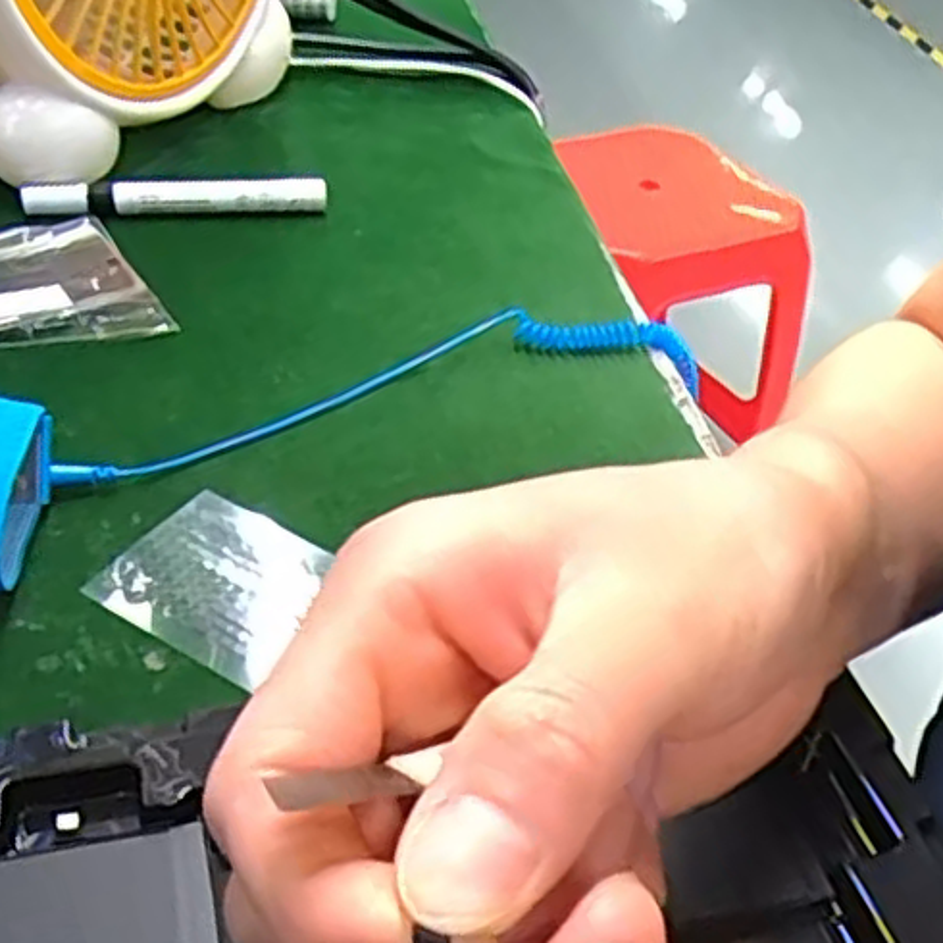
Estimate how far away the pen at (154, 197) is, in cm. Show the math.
Opposite edges: (19, 199), (327, 195)
Real span parallel to the image plane ≈ 14.9 cm
Span in pixels = √((327 - 19)² + (199 - 195)²) = 308 px
Focal length ≈ 1110 px
Depth = focal length × real span / span in pixels = 1110 × 14.9 / 308 = 53.7 cm
